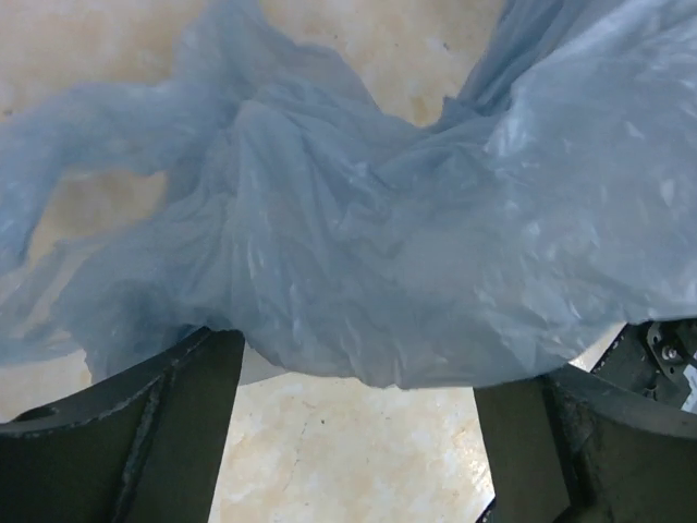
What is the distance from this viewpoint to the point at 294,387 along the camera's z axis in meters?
0.30

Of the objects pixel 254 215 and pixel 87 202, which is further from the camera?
pixel 87 202

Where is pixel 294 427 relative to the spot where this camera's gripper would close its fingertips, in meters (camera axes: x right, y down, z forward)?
(-0.036, 0.085, 0.147)

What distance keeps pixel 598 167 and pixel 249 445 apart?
0.822 ft

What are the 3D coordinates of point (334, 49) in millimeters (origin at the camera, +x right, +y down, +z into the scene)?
(-9, -141, 312)

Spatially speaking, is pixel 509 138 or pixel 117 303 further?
pixel 117 303

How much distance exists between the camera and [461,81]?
14.18 inches

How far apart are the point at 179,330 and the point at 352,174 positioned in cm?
6.5

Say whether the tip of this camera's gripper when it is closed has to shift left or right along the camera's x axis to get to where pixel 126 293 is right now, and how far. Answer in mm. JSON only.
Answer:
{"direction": "left", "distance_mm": 64}

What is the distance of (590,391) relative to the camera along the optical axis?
0.08m

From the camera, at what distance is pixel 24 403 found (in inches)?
9.25

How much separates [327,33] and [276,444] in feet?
0.88

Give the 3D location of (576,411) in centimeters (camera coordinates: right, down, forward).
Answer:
(3.7, 2.5, 7.6)

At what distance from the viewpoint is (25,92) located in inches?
9.36

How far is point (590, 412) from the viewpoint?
0.07m

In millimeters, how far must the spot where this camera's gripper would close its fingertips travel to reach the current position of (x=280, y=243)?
39

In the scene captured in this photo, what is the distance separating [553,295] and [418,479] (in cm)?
27.8

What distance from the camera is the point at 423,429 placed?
337 mm

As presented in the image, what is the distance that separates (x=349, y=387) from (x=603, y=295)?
0.23 metres

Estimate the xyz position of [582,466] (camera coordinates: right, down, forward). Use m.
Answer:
(0.037, 0.032, 0.073)

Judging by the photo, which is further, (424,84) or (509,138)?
(424,84)

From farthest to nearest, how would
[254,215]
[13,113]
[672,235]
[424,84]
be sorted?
[424,84] → [13,113] → [254,215] → [672,235]

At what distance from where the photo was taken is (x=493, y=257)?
10.4cm

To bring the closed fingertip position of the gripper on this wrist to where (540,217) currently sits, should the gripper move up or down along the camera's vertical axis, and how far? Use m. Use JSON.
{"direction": "up", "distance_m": 0.029}

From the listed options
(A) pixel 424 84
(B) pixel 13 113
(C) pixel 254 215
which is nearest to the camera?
(C) pixel 254 215

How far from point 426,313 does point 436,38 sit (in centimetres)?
30.6

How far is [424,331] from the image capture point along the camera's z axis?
108mm
